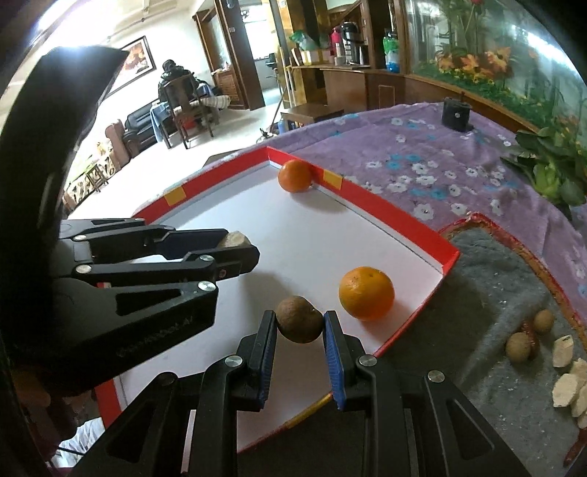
more distant: the grey felt mat near (487,279) or the small round brown fruit near (300,319) = grey felt mat
nearest pick (the point at (314,99), the point at (214,81)) = point at (314,99)
distance camera to the point at (404,172) (centimeters) = 24.0
measured depth of the point at (411,368) (centimeters) = 11.5
estimated 3D distance, the point at (314,99) to the point at (185,356) (centimeters) = 226.8
